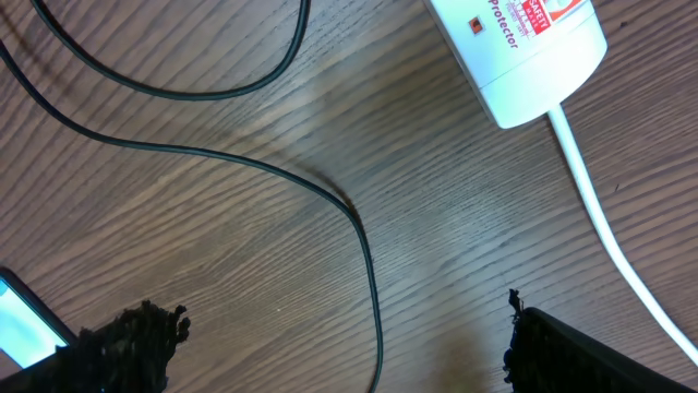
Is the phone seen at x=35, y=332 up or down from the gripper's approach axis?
Go down.
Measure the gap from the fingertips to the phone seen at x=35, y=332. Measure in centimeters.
About 37.9 cm from the phone seen at x=35, y=332.
